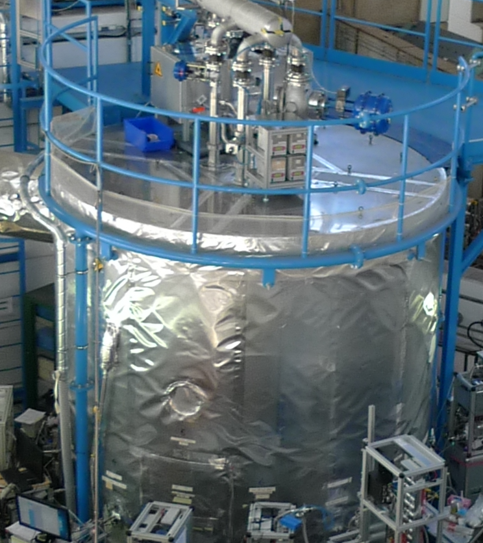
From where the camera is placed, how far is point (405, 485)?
1015 cm

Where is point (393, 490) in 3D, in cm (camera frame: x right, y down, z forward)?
(114, 163, 1077)

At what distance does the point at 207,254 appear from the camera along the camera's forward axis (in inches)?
412

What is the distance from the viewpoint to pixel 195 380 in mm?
10925

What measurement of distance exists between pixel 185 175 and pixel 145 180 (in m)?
0.31

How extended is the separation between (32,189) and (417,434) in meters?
3.76

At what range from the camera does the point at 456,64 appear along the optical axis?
1921cm

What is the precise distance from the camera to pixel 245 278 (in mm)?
10544

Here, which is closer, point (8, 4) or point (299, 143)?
point (299, 143)

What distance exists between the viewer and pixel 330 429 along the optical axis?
36.5 feet

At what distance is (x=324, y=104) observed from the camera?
36.4ft

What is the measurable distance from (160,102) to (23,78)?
87.0 inches

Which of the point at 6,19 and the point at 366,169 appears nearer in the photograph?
the point at 366,169

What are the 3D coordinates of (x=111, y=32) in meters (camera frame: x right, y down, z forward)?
(-1.31, -2.42, 14.50)

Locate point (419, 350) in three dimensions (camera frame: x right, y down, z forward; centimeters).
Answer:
(142, 63, 1153)

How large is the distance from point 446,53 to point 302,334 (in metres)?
11.8

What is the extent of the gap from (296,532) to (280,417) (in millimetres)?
896

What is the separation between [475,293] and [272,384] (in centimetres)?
382

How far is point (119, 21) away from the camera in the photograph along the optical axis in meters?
14.6

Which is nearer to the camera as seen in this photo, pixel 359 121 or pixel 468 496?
pixel 359 121

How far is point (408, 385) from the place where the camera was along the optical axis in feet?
37.8
